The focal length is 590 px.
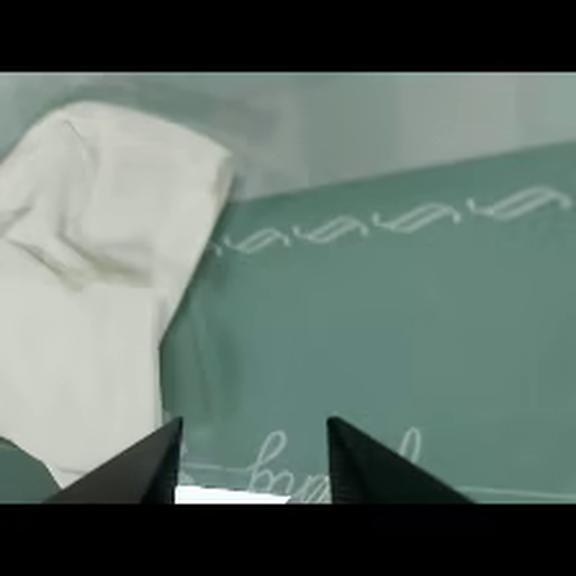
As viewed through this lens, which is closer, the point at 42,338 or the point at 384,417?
the point at 384,417

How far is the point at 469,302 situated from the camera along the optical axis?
0.227 m

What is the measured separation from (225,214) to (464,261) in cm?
10.9

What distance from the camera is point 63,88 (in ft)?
0.975

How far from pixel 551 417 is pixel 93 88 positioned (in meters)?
0.251

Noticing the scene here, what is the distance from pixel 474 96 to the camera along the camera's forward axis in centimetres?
20.7

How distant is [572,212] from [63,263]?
0.823 ft

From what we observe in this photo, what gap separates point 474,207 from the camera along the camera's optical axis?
21.7 cm

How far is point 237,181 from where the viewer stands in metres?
0.265

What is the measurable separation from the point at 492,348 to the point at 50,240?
236 mm

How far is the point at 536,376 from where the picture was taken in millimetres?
223

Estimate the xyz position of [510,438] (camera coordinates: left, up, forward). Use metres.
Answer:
(-0.103, -0.047, 0.234)

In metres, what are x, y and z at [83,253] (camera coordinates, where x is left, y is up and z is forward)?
(0.091, 0.037, 0.322)

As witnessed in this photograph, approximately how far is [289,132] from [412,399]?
12.4cm

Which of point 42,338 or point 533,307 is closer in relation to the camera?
point 533,307

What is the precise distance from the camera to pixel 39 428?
0.387m

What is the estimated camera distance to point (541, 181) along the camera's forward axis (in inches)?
8.02

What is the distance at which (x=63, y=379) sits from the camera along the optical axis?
0.361 meters

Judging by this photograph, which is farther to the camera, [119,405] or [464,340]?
[119,405]

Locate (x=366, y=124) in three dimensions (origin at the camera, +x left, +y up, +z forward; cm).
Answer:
(-4.5, 7.6, 22.9)

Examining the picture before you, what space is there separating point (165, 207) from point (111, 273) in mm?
55
